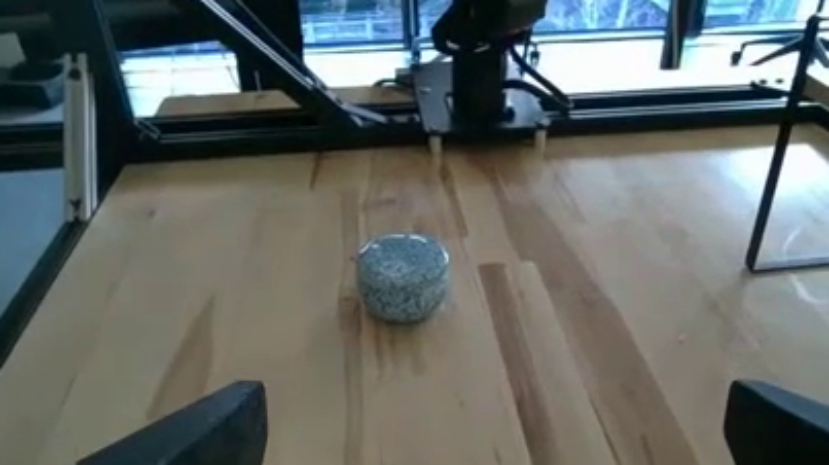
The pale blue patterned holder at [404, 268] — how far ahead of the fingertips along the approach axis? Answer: Roughly 317 mm.
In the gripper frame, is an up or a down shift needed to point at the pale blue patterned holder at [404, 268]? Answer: Down.
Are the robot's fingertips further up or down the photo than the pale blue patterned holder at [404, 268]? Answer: Down.
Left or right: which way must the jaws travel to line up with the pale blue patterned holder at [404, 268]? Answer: Left.
